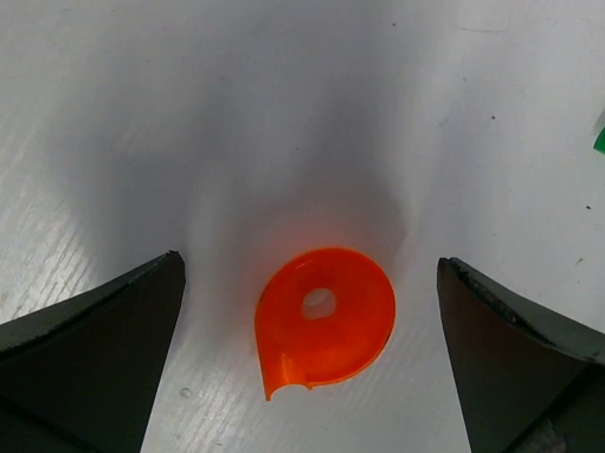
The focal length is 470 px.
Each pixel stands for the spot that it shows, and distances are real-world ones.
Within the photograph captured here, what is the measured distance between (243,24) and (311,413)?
14.1cm

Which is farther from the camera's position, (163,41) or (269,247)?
(269,247)

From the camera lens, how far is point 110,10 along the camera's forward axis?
0.135 m

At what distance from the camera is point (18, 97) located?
0.136 m

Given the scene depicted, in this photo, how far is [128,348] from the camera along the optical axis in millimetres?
114

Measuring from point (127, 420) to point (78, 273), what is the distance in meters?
0.055

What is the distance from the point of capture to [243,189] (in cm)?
15.5

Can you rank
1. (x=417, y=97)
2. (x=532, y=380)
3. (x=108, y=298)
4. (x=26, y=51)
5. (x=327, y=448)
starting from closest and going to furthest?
1. (x=532, y=380)
2. (x=108, y=298)
3. (x=26, y=51)
4. (x=417, y=97)
5. (x=327, y=448)

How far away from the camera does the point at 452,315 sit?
0.133 meters

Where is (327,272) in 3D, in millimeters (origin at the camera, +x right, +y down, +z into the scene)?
(9, 15, 157)

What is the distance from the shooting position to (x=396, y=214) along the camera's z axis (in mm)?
169

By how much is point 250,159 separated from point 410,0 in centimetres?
7.7

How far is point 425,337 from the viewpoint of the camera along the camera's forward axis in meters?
0.183

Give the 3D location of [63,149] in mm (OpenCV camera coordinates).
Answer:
(-71, -23, 141)

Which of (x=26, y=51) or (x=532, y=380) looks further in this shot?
(x=26, y=51)

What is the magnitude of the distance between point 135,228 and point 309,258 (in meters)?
0.056

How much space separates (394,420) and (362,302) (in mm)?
62

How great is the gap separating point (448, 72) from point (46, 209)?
14.0cm

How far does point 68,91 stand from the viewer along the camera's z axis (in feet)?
0.452

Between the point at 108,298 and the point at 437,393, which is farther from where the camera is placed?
the point at 437,393

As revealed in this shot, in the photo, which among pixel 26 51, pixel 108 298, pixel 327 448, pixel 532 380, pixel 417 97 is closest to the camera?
pixel 532 380

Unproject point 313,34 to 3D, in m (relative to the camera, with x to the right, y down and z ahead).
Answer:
(0.004, -0.063, 0.149)

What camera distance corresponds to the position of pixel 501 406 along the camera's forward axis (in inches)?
3.78
